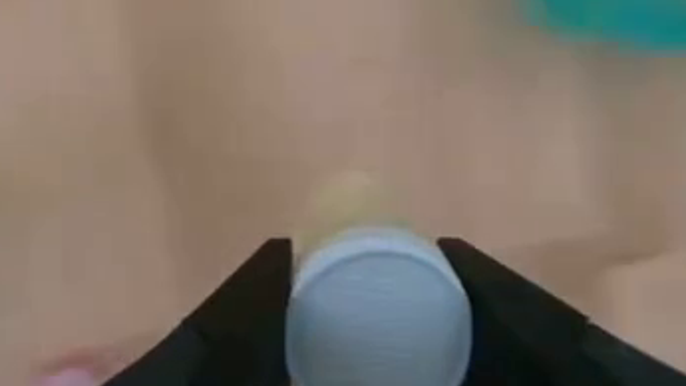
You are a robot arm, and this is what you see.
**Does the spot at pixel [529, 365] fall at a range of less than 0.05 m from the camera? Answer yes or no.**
no

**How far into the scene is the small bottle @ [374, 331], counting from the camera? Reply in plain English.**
The distance from the camera to the small bottle @ [374, 331] comes out to 0.081 m.

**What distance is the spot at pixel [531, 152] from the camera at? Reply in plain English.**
Measured from the camera, the spot at pixel [531, 152] is 0.213 m away.

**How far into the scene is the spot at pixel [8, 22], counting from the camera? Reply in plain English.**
The scene depth at the spot at pixel [8, 22] is 0.167 m.

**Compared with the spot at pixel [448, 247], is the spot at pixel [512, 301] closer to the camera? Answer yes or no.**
yes

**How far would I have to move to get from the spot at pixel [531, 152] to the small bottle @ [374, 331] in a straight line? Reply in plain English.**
Between the spot at pixel [531, 152] and the small bottle @ [374, 331], the distance is 0.146 m.

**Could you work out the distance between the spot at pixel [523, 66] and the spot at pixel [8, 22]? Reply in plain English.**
Measured in 3D, the distance from the spot at pixel [523, 66] to the spot at pixel [8, 22] is 0.153 m.

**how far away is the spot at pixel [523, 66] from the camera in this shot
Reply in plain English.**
Measured from the camera, the spot at pixel [523, 66] is 0.207 m away.

